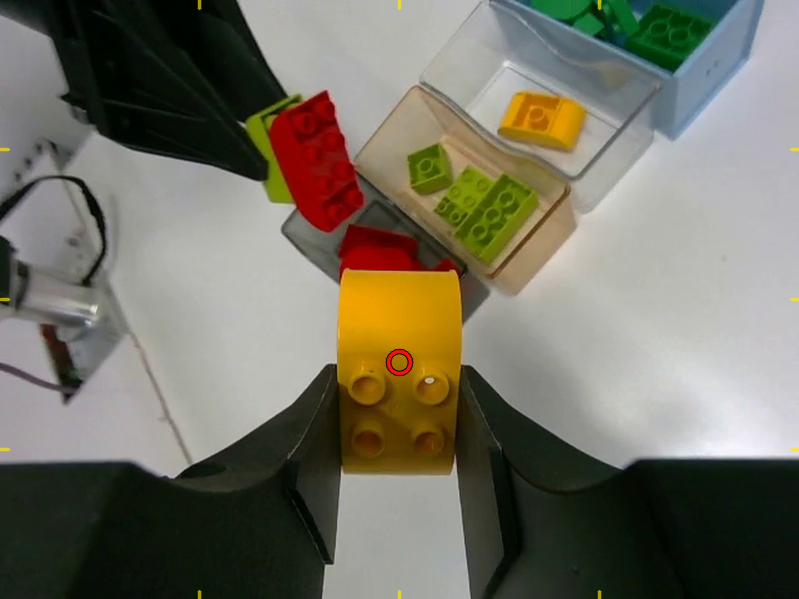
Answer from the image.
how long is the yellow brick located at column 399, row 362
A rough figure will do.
2 in
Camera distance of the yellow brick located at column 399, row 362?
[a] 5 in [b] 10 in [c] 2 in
[a]
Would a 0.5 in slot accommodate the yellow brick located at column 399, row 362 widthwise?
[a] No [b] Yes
[a]
